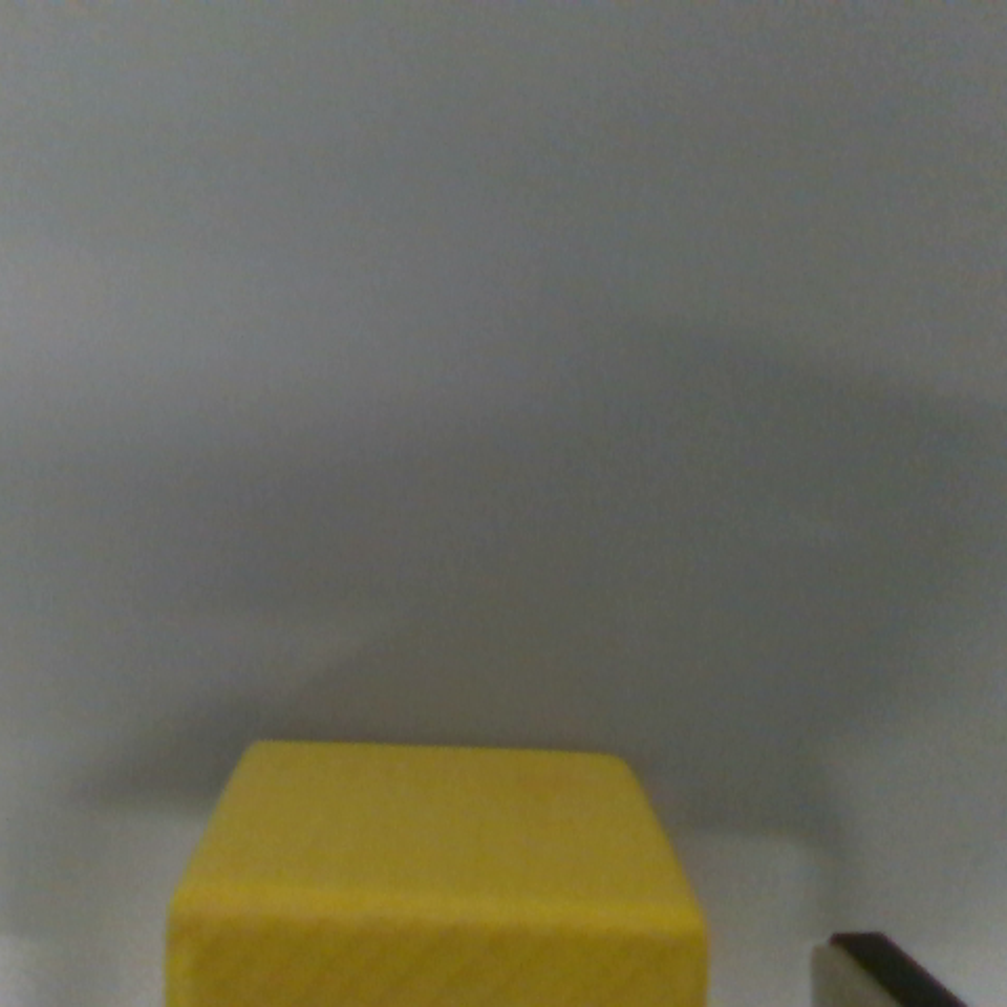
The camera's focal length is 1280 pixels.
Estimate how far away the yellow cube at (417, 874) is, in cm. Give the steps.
True span ≈ 4.3 cm
Endpoints: (185, 874), (682, 874)
Span in the image = 682 − 185 = 497 px
Distance from the camera = focal length × true span ÷ span in the image = 1280 × 4.3 ÷ 497 = 11.1 cm
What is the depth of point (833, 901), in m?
0.15
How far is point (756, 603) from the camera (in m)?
0.14
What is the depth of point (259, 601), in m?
0.14
